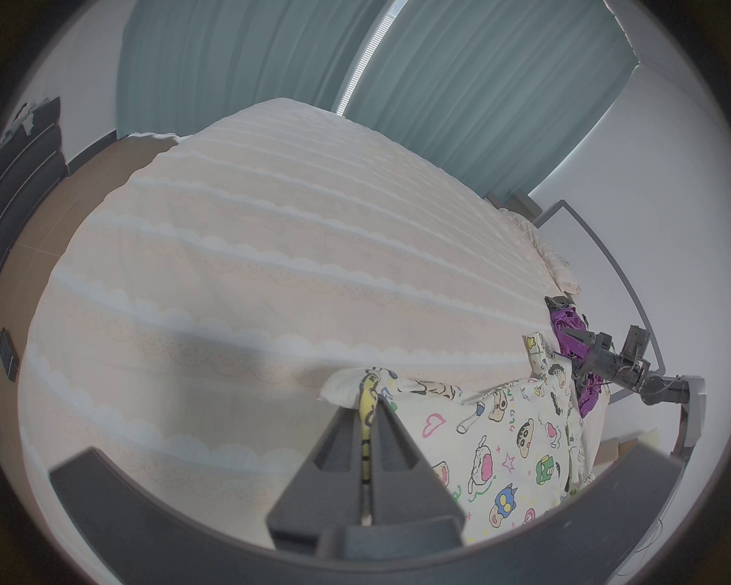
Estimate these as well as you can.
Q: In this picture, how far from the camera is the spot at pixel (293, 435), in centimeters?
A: approx. 10.1 centimeters
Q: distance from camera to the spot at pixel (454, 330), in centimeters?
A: approx. 22.1 centimeters
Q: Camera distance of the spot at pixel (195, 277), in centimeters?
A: approx. 12.3 centimeters
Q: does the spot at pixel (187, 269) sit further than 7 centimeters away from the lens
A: yep
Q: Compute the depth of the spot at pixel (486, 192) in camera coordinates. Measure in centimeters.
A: approx. 145.7 centimeters
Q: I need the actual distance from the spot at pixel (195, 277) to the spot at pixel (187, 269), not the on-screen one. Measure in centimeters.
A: approx. 1.1 centimeters
